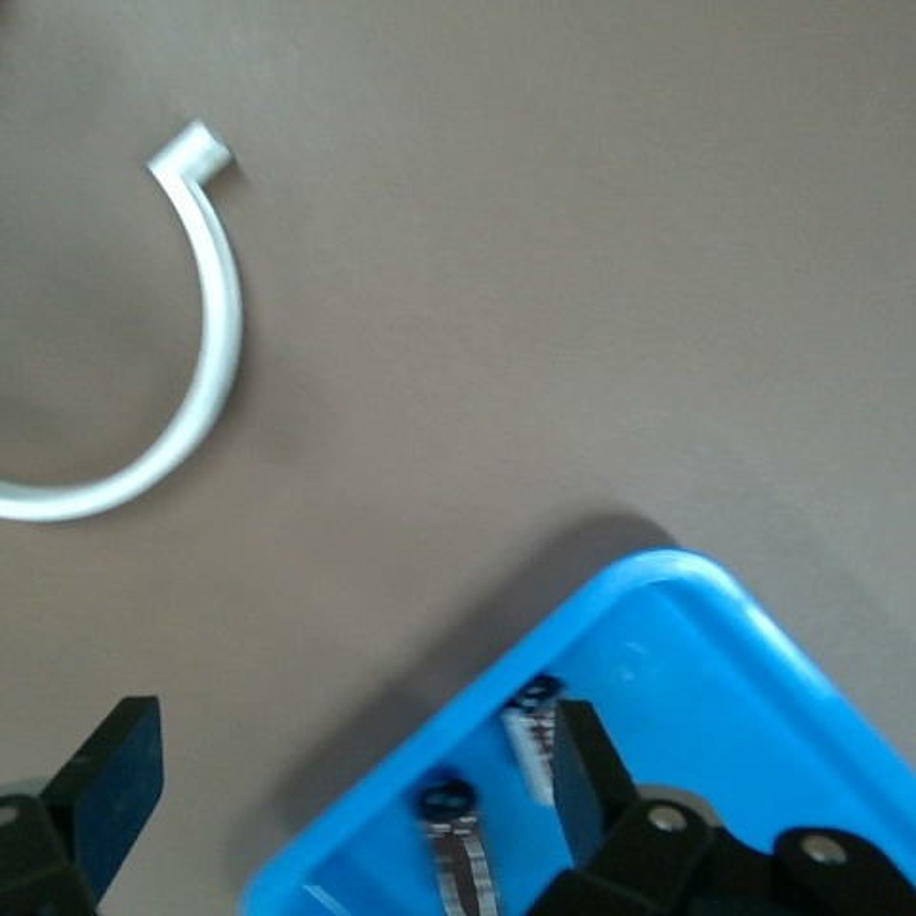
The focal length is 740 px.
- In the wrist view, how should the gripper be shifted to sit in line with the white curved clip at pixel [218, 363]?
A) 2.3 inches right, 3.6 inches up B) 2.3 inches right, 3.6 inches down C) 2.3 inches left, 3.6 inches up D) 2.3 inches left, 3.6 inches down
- C) 2.3 inches left, 3.6 inches up
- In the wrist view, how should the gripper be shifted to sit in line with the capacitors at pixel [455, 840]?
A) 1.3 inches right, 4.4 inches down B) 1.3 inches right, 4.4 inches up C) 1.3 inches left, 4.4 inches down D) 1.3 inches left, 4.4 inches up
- A) 1.3 inches right, 4.4 inches down
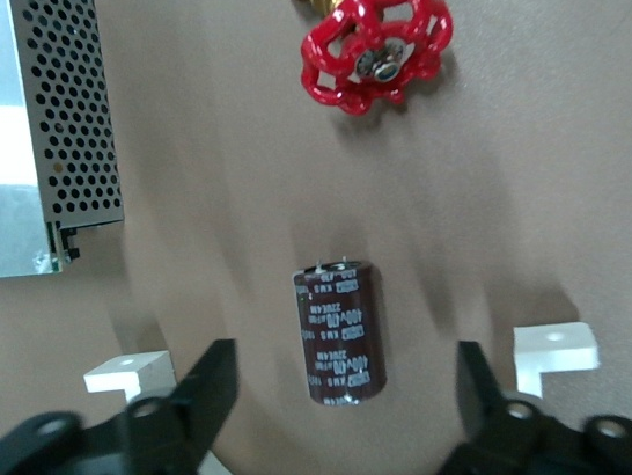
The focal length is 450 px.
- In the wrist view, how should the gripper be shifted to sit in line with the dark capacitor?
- 0.1 inches left, 0.7 inches up
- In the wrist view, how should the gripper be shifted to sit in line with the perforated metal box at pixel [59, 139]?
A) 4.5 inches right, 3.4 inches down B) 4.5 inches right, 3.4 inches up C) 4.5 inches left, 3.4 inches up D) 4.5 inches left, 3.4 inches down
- C) 4.5 inches left, 3.4 inches up
